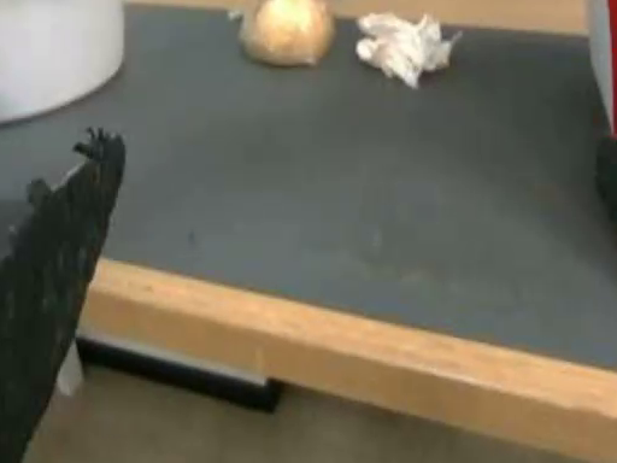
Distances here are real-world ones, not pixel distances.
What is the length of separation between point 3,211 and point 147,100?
444 millimetres

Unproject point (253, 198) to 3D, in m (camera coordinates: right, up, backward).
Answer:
(-0.036, 0.017, -0.386)

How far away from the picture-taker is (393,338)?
292 mm

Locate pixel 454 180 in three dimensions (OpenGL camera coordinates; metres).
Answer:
(0.098, 0.026, -0.388)

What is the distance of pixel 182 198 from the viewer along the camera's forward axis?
0.39 m

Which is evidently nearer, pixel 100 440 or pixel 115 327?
pixel 115 327

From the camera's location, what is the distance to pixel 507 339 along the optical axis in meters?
0.29

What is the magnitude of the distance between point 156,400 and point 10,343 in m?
1.42

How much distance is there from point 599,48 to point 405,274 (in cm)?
15.4

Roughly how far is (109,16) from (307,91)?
180mm

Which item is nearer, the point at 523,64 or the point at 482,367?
the point at 482,367

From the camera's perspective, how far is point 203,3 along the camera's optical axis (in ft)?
2.41

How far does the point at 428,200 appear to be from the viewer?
0.37 metres

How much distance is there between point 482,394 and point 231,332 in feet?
0.41

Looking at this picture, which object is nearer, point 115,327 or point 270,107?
point 115,327

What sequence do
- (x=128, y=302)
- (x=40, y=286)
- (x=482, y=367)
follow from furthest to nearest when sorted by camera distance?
(x=128, y=302) > (x=482, y=367) > (x=40, y=286)

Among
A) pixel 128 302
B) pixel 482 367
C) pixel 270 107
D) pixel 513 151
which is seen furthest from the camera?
pixel 270 107

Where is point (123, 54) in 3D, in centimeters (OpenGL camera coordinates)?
(-19.3, 13.9, -60.5)

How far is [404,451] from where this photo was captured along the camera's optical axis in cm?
129.3

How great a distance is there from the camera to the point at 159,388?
57.83 inches

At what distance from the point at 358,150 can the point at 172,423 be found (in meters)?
1.09

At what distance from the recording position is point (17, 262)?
8.7 cm

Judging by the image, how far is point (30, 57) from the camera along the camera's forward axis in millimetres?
457
